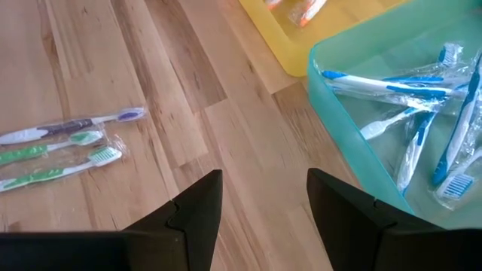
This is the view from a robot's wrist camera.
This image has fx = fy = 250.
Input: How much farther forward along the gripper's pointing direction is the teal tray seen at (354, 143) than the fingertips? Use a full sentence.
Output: Measured along the approach axis, the fingertips are short of the teal tray seen at (354, 143) by 92 millimeters.
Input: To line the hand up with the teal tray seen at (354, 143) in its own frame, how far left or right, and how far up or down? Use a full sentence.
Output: The gripper should go 79 millimeters to the right and 22 millimeters down.
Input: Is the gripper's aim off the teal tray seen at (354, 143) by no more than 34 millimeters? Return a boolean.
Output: False
